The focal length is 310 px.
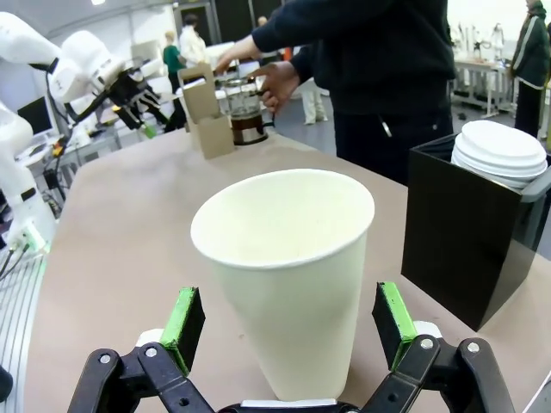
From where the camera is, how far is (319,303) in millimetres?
132

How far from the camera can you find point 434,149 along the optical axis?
261 mm

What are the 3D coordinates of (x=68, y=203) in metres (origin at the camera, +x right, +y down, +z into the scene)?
(-0.532, -0.024, 0.681)

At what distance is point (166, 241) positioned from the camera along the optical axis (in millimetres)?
450

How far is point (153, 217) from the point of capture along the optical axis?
20.70 inches

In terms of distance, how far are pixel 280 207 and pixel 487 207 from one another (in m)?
0.15

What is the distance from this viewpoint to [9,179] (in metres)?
0.66

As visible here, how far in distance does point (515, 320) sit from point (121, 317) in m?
0.42

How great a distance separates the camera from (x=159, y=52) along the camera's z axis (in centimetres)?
557.4

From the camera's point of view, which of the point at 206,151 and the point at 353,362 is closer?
the point at 353,362

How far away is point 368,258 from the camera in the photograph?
13.76 inches

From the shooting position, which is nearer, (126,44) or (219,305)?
(219,305)

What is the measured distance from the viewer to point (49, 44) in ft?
1.99

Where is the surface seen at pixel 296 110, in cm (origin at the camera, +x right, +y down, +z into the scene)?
(34.3, -171.3, 505.3)

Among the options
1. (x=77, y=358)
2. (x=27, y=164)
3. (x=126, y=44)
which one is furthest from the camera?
(x=126, y=44)

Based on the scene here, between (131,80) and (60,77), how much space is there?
0.19 metres

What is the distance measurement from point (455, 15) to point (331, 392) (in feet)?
20.58

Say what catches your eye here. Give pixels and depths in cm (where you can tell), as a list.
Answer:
- tan cardboard carrier (207,116)
- glass press (247,113)
- white paper cup (284,268): 11.7 cm
- black box (465,233): 21.9 cm
